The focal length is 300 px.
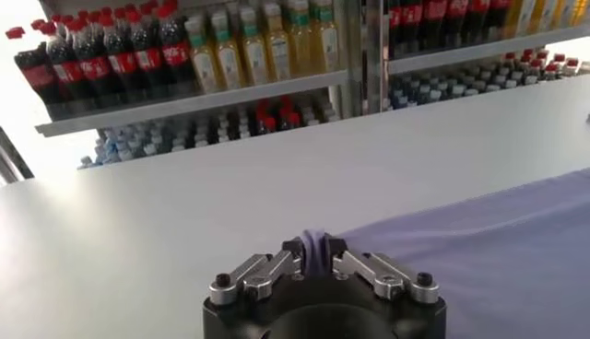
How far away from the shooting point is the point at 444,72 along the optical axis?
39.11 inches

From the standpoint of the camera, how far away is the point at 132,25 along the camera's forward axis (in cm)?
74.3

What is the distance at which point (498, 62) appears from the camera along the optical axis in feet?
3.289

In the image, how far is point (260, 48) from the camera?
0.807 m

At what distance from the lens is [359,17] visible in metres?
0.778

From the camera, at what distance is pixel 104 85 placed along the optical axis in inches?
29.77

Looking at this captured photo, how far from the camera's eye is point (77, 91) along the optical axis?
753 mm
